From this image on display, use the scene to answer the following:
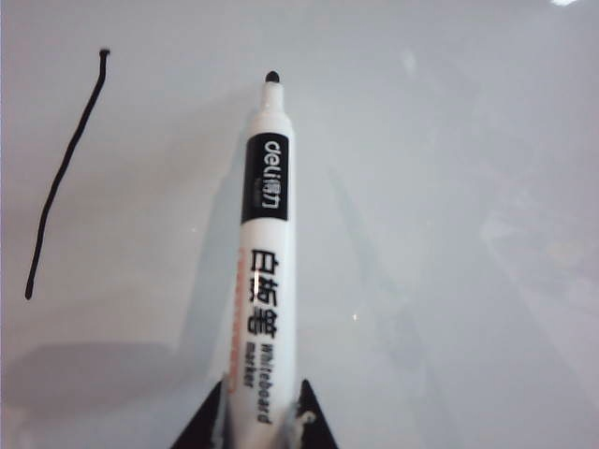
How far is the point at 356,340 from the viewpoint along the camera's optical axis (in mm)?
188

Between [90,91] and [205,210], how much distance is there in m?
0.07

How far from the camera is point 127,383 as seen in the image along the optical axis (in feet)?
0.70

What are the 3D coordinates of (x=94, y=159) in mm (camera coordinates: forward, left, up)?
(179, 88, 27)

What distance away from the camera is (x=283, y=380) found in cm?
9.1

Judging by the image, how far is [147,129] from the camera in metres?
0.17

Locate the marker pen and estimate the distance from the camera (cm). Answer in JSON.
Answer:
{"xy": [264, 271], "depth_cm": 10.0}

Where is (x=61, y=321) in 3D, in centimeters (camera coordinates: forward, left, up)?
(20.9, 11.9, -4.8)

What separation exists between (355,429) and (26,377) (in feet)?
0.55

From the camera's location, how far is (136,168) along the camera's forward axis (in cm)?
17.8

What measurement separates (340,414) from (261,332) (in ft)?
0.41

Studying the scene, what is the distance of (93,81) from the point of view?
16.9cm

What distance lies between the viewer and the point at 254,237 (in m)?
0.10

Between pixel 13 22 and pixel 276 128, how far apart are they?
5.00 inches

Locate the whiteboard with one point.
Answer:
(449, 187)

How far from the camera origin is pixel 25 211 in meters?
0.19

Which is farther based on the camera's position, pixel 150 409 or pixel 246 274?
pixel 150 409

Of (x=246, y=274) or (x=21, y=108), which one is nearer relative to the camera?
(x=246, y=274)
